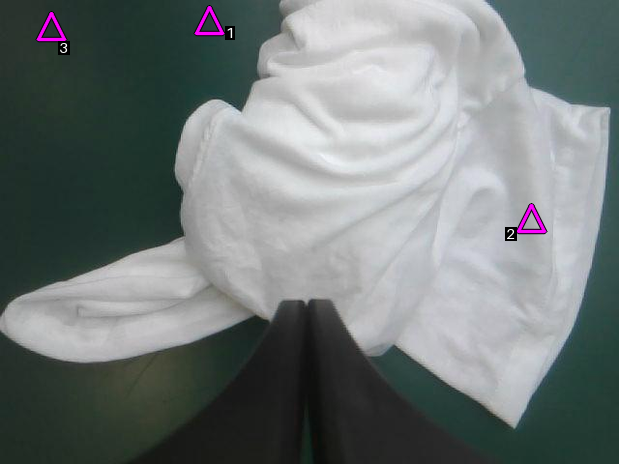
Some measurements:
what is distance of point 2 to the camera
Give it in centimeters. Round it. 26 centimetres
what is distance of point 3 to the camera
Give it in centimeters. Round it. 29 centimetres
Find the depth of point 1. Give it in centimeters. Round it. 28 centimetres
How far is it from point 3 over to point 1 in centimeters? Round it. 9 centimetres
